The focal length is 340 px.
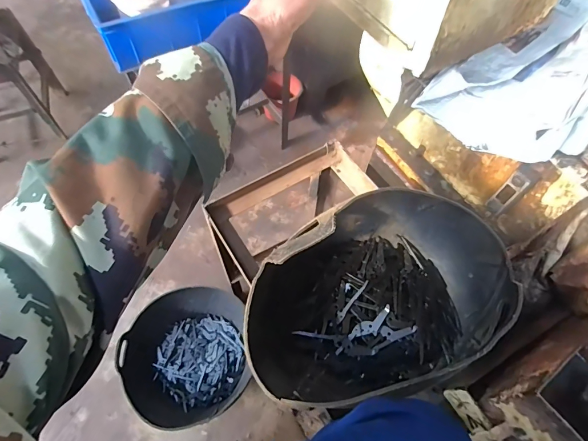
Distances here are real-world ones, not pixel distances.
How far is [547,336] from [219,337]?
1004 millimetres

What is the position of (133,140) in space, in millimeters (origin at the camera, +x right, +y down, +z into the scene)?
(-114, -57, 245)

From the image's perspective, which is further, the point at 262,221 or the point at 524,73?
the point at 262,221

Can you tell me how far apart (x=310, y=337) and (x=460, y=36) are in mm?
512

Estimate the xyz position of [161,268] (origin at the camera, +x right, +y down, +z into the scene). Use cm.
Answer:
(-58.7, 21.4, 153.0)

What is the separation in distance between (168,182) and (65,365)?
5.02 inches

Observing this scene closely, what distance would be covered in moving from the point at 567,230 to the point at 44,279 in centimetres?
61.2

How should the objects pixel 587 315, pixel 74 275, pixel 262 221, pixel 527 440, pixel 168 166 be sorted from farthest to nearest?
pixel 262 221, pixel 587 315, pixel 527 440, pixel 168 166, pixel 74 275

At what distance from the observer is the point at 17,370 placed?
0.546ft

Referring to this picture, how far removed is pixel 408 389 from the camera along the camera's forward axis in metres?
0.449

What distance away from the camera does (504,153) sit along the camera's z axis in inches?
18.84

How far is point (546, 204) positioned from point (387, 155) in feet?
1.099

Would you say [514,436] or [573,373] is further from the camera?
[573,373]

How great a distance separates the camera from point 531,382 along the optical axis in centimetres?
42.5

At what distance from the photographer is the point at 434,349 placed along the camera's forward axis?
58.9cm

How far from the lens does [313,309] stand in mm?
659

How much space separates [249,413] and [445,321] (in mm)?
855

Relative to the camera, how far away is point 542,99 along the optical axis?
1.647 feet

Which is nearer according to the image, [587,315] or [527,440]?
[527,440]

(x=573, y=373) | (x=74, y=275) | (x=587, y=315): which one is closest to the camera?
(x=74, y=275)

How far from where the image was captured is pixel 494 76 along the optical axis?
527 millimetres

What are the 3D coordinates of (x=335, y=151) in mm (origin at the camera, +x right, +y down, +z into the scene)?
(109, -179, 896)

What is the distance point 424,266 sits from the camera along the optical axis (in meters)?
0.699
